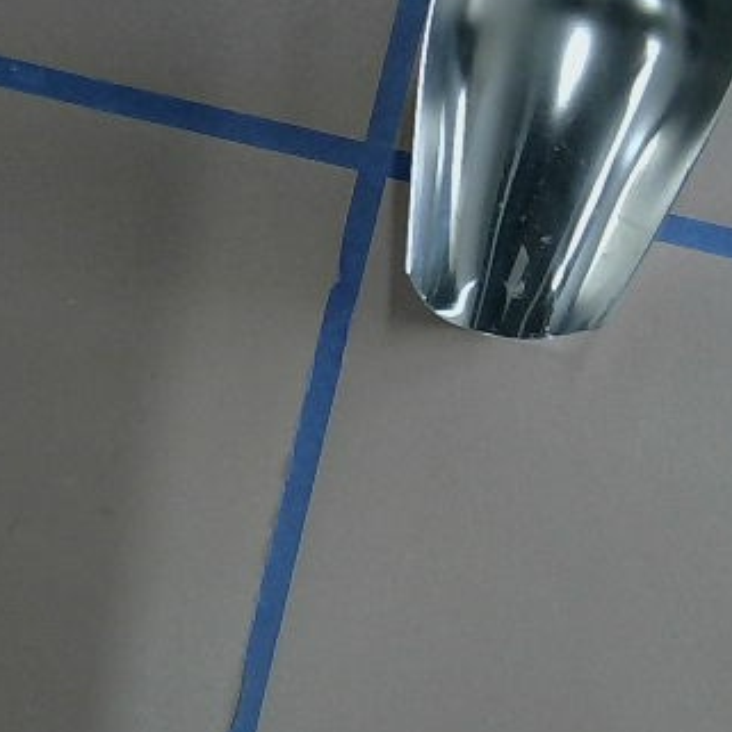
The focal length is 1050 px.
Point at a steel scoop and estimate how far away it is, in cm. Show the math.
Pixel: (584, 26)
Edge pixels: (427, 19), (716, 108)
Apparent size = √((716 - 427)² + (108 - 19)²) = 302 px
Actual size ≈ 9.3 cm
Depth = focal length · actual size / apparent size = 1050 · 9.3 / 302 = 32.3 cm
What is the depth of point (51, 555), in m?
0.360
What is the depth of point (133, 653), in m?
0.362
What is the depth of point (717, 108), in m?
0.324
